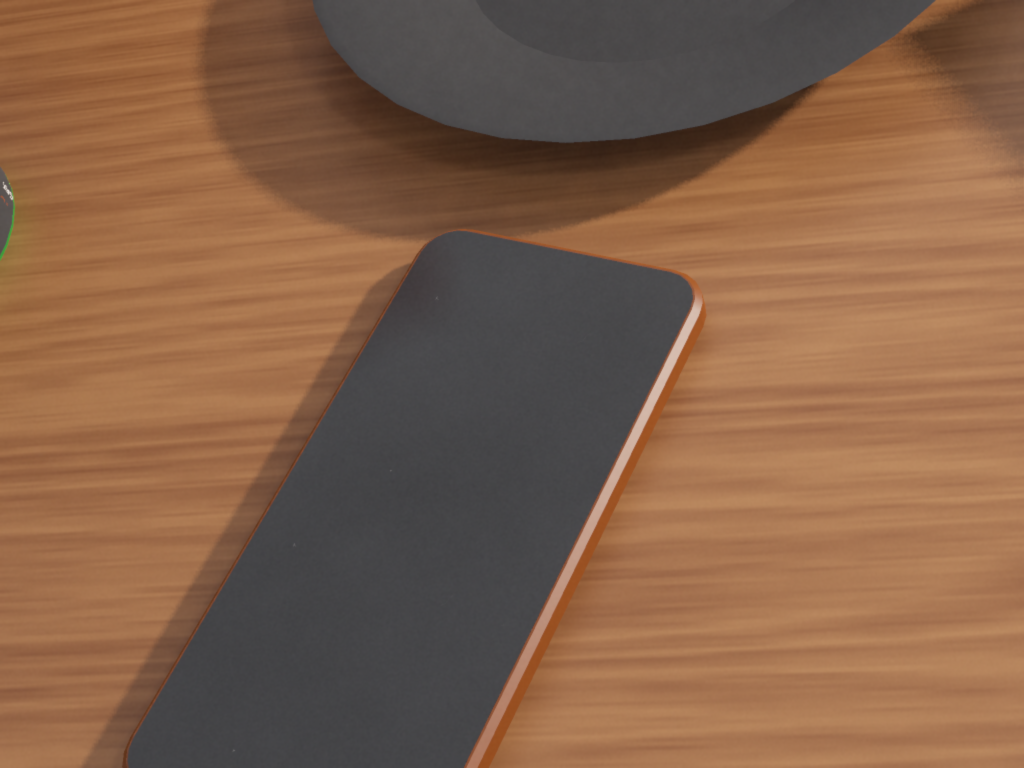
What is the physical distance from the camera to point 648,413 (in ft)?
1.33

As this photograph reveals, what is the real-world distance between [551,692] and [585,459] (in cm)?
5.4

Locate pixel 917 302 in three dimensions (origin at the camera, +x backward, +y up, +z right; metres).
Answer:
(-0.413, 0.019, 0.093)

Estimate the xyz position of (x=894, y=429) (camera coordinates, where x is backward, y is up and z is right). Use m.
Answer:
(-0.394, -0.010, 0.083)

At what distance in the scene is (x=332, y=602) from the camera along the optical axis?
396mm

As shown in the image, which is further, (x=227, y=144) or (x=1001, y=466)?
(x=227, y=144)

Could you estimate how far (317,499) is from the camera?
1.358 ft

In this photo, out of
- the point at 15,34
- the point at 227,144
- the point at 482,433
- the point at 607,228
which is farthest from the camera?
the point at 15,34

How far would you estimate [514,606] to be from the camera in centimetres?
38.3

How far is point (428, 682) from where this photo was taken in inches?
14.87

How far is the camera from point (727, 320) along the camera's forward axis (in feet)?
1.39

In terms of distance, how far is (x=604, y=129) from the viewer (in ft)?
1.46

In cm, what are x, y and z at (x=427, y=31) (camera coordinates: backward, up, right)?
(-49.6, 9.7, -2.3)

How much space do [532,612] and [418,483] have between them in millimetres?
46

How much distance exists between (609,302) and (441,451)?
0.05m

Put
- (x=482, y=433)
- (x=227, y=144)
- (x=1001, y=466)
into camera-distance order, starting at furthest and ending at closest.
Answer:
1. (x=227, y=144)
2. (x=482, y=433)
3. (x=1001, y=466)

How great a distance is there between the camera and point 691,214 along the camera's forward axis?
44.7 centimetres

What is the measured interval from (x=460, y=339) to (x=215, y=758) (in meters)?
0.11

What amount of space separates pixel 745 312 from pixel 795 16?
3.61 inches

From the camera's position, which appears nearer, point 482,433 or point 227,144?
point 482,433

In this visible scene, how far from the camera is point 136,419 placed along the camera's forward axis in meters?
0.45

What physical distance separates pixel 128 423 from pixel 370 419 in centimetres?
7.0
